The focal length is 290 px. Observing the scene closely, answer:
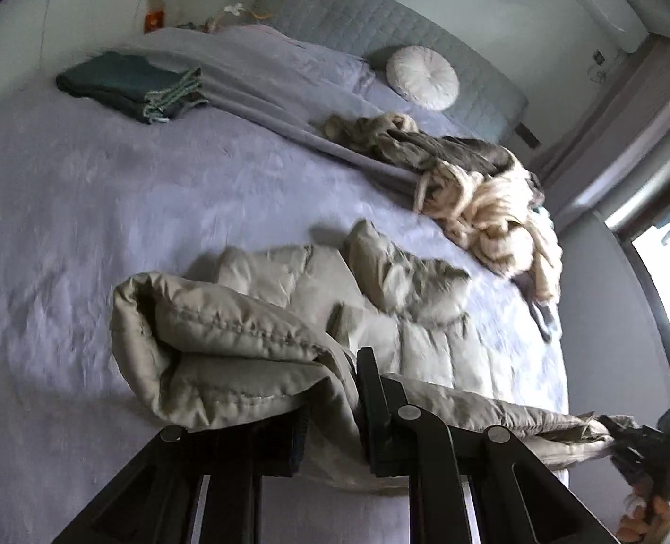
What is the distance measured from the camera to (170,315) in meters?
0.067

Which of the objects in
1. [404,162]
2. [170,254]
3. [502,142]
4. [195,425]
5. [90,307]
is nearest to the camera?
[195,425]

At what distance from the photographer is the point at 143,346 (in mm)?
67

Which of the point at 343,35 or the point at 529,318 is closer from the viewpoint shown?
the point at 529,318

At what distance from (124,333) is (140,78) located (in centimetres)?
73.8

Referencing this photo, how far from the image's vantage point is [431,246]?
25.38 inches

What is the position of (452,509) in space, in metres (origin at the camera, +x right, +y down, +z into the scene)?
(0.024, 0.047, 0.040)

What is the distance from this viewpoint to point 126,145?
1.286 ft

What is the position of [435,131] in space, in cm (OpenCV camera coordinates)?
(44.9, -63.3, 114.9)

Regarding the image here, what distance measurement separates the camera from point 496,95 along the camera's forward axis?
4.101ft

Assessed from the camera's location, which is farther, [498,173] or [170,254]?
[498,173]

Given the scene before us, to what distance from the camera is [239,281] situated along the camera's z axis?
0.332 m

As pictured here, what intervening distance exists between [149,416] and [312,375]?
0.278m

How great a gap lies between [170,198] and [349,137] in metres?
0.443

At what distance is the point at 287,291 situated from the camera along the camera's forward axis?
35.7cm

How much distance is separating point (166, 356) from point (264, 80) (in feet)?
3.030

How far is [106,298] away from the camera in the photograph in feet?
0.894

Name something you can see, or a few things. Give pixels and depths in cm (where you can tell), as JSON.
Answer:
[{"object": "folded dark green garment", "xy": [129, 84], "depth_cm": 43.0}, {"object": "lavender bed", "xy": [96, 205], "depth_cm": 31.2}, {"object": "beige quilted puffer jacket", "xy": [408, 317], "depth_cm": 44.5}, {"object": "grey headboard", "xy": [356, 21]}, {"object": "round white cushion", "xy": [422, 77], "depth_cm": 109.3}]
